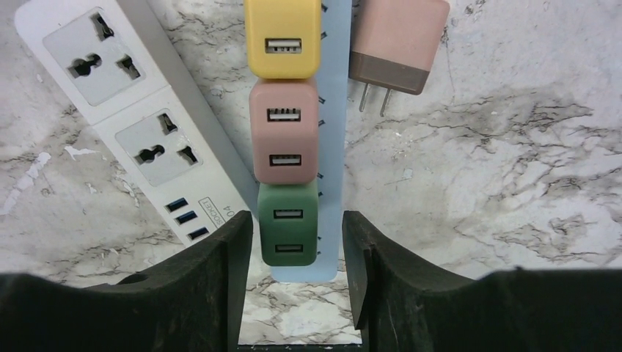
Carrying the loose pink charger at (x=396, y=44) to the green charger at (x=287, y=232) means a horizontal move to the left in the frame.
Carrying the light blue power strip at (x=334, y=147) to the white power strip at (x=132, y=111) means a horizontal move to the left in the frame.
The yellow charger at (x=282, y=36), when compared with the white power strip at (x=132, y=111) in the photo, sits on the right.
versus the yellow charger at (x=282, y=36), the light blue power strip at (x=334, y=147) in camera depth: farther
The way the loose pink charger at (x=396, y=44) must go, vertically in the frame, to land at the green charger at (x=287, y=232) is down.
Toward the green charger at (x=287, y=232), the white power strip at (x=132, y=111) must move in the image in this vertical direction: down.
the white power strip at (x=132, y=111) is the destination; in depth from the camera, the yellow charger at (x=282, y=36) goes farther
